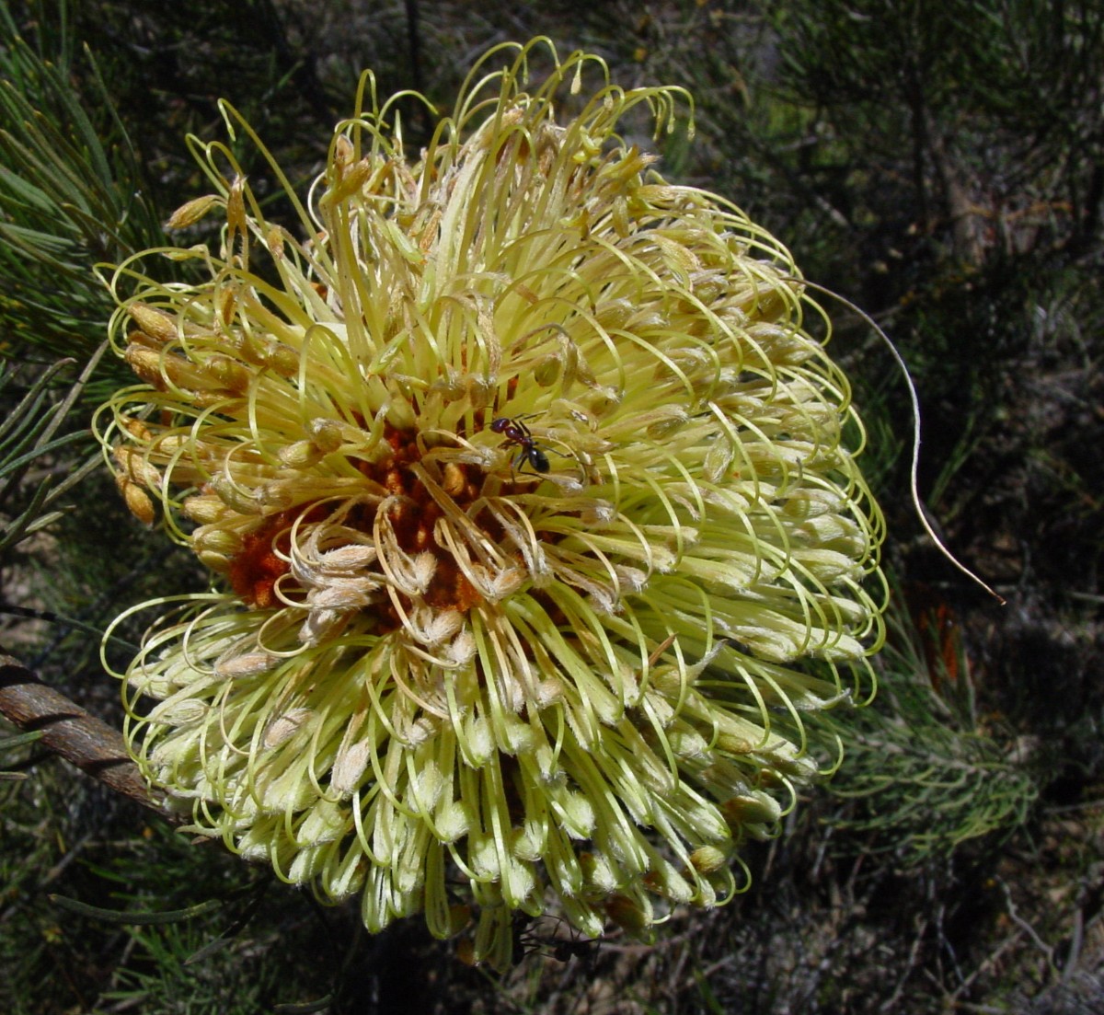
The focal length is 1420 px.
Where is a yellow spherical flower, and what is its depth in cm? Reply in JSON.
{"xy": [492, 520], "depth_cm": 12.9}
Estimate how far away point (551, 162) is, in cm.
13.7
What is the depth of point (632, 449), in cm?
12.9
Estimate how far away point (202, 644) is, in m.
0.135
